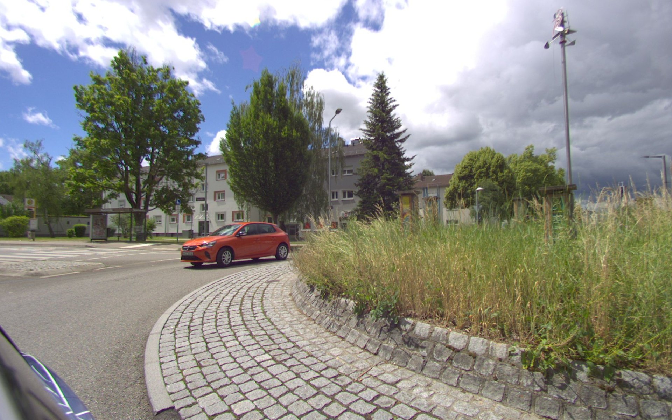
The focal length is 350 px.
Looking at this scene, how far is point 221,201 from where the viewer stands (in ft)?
156

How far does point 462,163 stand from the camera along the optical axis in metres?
53.2

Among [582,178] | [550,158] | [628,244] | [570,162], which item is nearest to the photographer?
[628,244]

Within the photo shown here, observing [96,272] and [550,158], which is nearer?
[96,272]

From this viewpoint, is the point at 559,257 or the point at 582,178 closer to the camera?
the point at 559,257

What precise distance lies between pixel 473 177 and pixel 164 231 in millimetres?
48616

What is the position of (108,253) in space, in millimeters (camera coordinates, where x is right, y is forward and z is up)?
(-12336, 19365, -2426)

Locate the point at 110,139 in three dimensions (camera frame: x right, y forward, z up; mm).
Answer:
(-17040, 26963, 5167)

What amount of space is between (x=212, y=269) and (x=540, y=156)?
224ft

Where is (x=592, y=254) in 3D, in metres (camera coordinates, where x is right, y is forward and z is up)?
(2.31, 3.09, -0.40)

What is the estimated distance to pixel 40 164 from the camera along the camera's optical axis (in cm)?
4381

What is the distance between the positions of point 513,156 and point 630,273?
72859 mm

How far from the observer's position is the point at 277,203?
2093cm

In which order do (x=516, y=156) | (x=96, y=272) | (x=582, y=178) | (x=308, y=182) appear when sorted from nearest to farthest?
(x=582, y=178) → (x=96, y=272) → (x=308, y=182) → (x=516, y=156)

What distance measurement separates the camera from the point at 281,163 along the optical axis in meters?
19.5

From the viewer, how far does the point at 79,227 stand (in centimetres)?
5314

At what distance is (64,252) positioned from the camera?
20563 millimetres

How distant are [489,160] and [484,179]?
3.10m

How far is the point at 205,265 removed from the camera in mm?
12148

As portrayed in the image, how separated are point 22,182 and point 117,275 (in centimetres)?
4702

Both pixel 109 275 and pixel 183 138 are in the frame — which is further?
pixel 183 138

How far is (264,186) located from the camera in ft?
69.1

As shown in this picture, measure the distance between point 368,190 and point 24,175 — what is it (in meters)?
46.7
